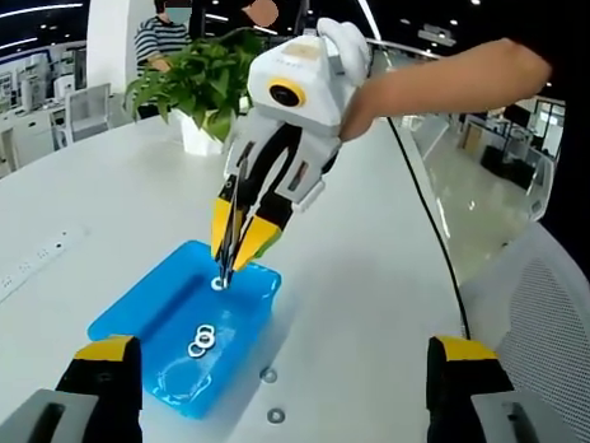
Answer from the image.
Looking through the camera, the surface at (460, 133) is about 431 centimeters away.
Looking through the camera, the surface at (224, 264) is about 21 centimeters away.
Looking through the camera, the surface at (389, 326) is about 29 centimeters away.
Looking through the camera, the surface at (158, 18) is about 116 centimeters away.
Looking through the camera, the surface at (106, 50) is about 205 centimeters away.
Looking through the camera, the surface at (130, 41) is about 198 centimeters away.
